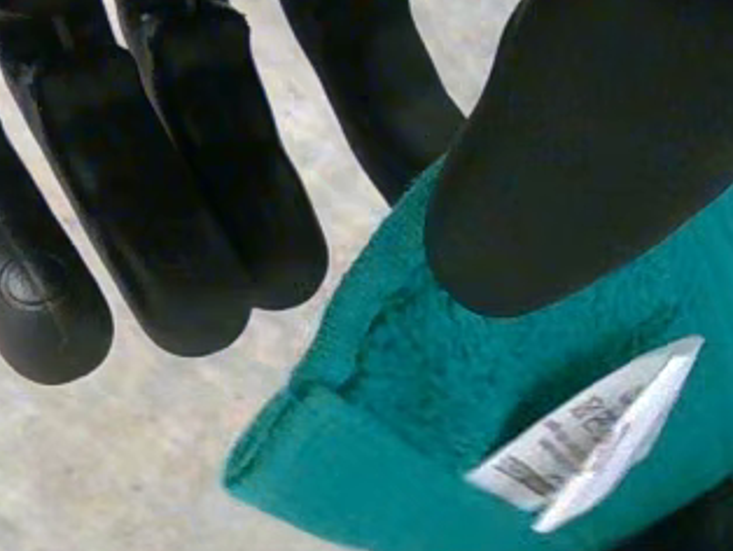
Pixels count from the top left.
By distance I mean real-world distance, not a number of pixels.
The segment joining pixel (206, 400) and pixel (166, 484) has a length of 70 mm.
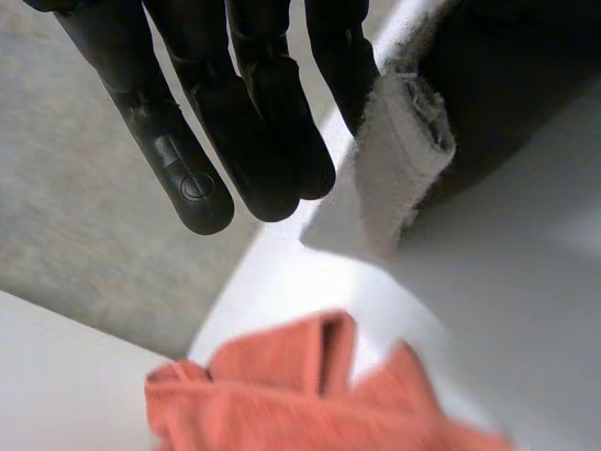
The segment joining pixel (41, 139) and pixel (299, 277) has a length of 407 mm.
